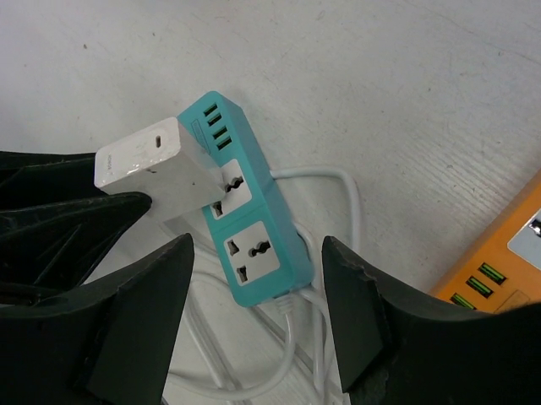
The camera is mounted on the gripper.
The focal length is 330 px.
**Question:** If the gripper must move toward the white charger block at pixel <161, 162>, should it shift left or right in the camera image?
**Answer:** left

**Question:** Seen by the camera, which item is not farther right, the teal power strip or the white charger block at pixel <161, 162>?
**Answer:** the white charger block

